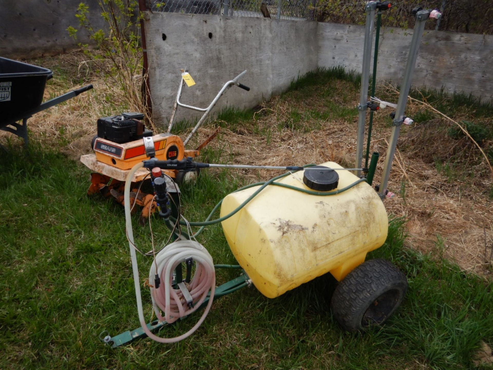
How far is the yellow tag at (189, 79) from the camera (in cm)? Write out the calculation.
Endpoints: (183, 72), (192, 85)
True size ~ 14.4 cm
Apparent size = sqrt((192 - 183)**2 + (85 - 72)**2) = 16 px
Focal length ~ 360 px
Distance = focal length * true size / apparent size = 360 * 14.4 / 16 = 324.0 cm
